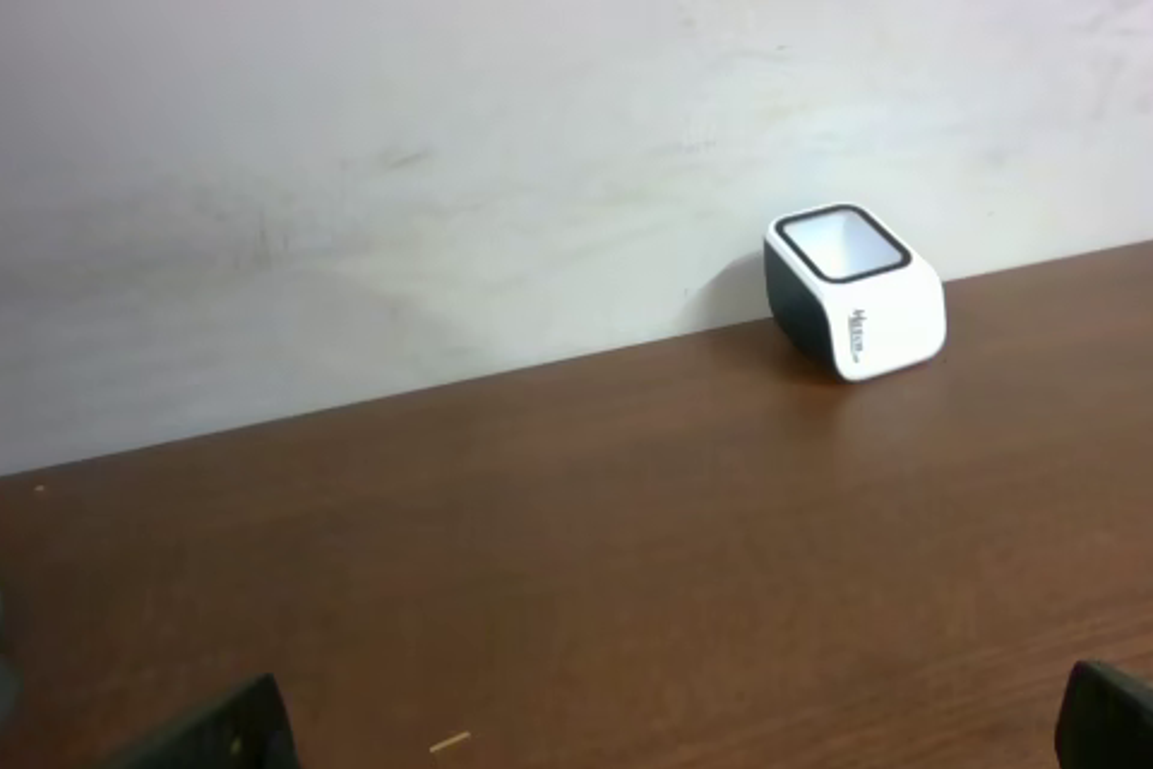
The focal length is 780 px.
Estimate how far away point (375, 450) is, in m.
0.55
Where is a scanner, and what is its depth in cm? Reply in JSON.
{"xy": [853, 294], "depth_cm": 51.6}
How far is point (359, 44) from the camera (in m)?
0.51
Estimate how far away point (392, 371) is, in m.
0.62
